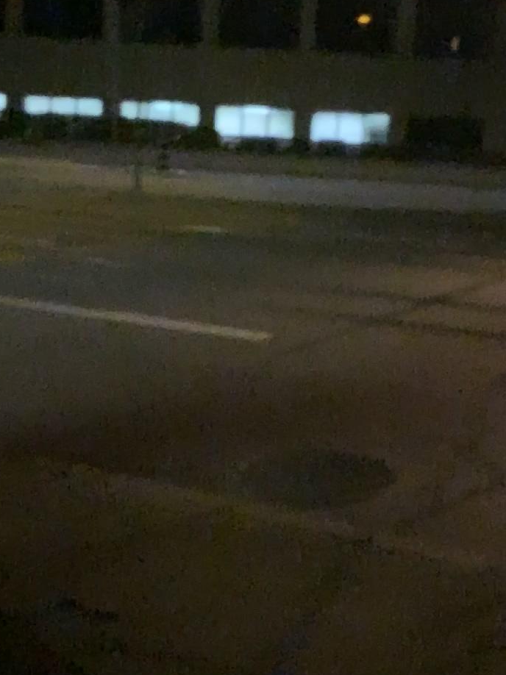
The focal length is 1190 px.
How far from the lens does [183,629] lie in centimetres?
330

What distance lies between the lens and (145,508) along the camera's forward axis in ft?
14.5

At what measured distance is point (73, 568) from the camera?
3772 mm

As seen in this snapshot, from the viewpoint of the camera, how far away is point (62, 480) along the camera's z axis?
4725 mm

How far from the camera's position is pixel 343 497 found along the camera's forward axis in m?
4.71

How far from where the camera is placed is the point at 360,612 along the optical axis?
3480mm
